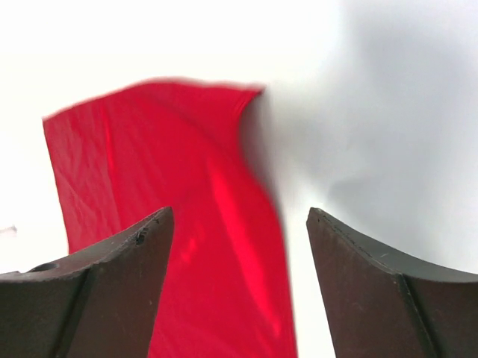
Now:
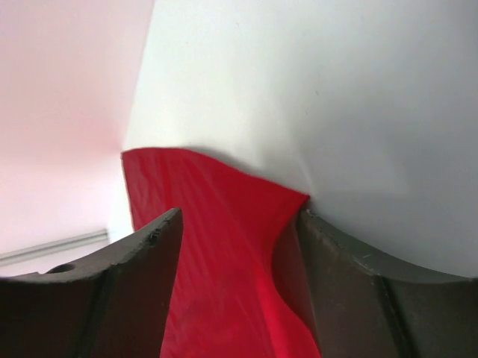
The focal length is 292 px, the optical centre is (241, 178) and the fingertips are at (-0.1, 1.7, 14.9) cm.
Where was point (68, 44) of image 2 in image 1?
out of view
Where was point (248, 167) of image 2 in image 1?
[202, 78]
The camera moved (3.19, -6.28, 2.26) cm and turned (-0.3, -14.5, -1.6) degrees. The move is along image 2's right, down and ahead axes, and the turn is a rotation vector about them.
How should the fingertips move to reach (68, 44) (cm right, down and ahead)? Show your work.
Same point in image 1: out of view, so can't triangulate
Estimated depth ≈ 27.9 cm
Right of the camera ≈ -16.8 cm
Down from the camera ≈ -13.0 cm
Offset = (right, down, depth) - fingertips = (-16.8, -13.0, 27.9) - (-0.1, 1.7, 14.9) = (-16.7, -14.7, 13.0) cm
Between the fingers? no
